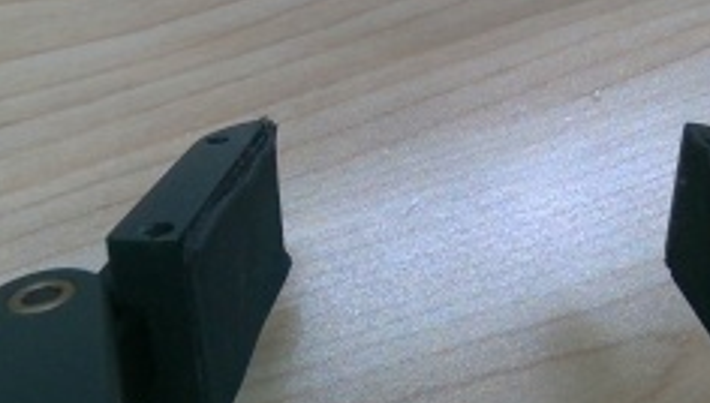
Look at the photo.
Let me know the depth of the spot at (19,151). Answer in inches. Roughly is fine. 5
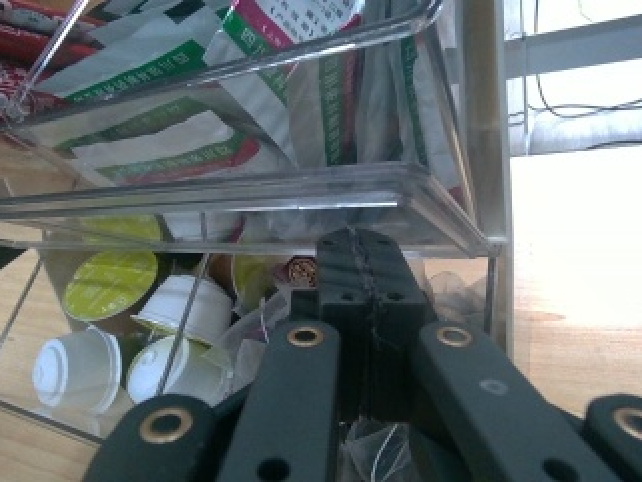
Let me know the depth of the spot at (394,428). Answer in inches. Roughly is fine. 6
